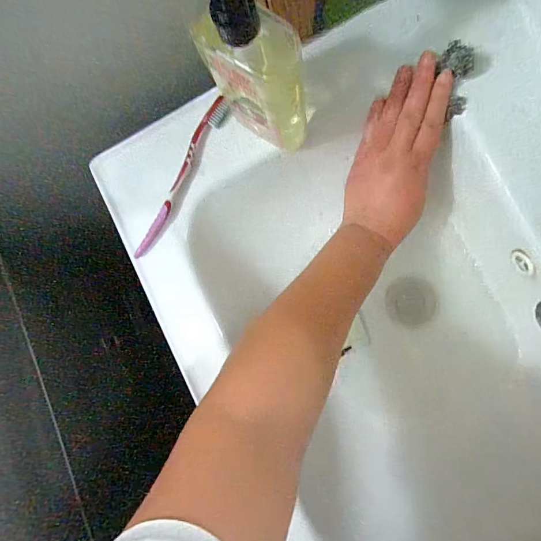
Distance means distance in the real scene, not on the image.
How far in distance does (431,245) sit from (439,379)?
0.522ft

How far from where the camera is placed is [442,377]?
43.3 centimetres

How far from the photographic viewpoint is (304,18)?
332 mm

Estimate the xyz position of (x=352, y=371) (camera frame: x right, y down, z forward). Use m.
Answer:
(0.099, 0.122, 0.445)

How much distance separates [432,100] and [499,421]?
1.119 feet

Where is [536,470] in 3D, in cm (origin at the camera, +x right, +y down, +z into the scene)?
(26.7, 20.1, 36.9)

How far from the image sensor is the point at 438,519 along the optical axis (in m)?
0.384

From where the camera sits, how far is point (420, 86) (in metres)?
0.341

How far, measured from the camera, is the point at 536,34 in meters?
0.331

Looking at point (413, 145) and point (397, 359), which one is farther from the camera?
point (397, 359)

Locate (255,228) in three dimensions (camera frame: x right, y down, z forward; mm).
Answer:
(-17, -46, 400)

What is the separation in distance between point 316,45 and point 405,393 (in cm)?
38.8

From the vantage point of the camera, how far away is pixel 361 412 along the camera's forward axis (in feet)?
1.417

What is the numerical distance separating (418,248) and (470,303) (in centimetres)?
8.7

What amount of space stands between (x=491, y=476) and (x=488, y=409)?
66 millimetres

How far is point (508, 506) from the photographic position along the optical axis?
370mm

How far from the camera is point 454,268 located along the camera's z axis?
0.439 metres

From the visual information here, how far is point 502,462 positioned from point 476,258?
0.720 feet

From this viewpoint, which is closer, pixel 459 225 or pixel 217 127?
pixel 217 127

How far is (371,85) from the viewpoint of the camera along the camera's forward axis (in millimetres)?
363
